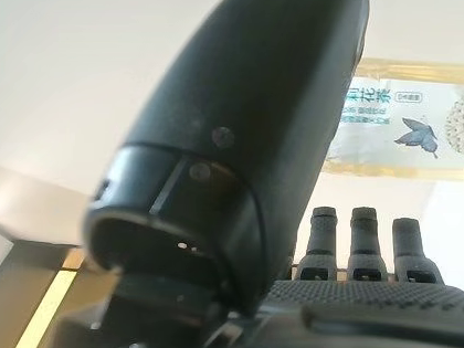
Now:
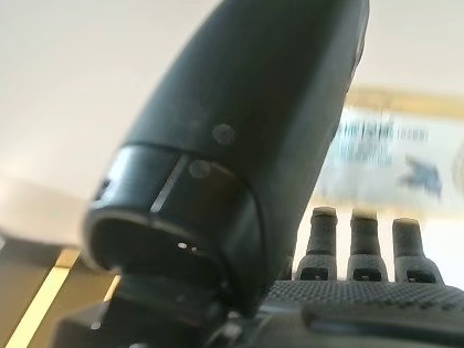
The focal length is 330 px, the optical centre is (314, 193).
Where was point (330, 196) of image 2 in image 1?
[333, 161]
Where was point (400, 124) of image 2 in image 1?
[396, 89]
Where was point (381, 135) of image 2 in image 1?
[379, 99]
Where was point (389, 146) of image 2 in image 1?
[386, 109]
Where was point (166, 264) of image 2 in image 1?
on the gripper
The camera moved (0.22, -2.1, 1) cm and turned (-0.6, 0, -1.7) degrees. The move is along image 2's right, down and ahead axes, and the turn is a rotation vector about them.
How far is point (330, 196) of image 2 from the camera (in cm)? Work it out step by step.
In image 1: (333, 161)
Lens distortion: small
Without the rotation = (333, 161) rotated by (0.6, 0, 1.7) degrees = (334, 158)
Parallax in y = 158 - 196 = -38 px
Pixels from centre = 158 - 193 = -35 px
Depth = (focal length × move down - pixels from centre × move ahead) / parallax = (330 × (-2.1) - (-35) × 1) / (-38) = (-693 - (-35)) / (-38) = -658 / (-38) = 17.3 cm
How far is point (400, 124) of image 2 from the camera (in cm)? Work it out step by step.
In image 1: (396, 89)
Lens distortion: small
Without the rotation = (396, 89) rotated by (0.6, 0, 1.7) degrees = (399, 88)
Parallax in y = 88 - 124 = -36 px
Pixels from centre = 88 - 193 = -105 px
Depth = (focal length × move down - pixels from centre × move ahead) / parallax = (330 × (-2.1) - (-105) × 1) / (-36) = (-693 - (-105)) / (-36) = -588 / (-36) = 16.3 cm
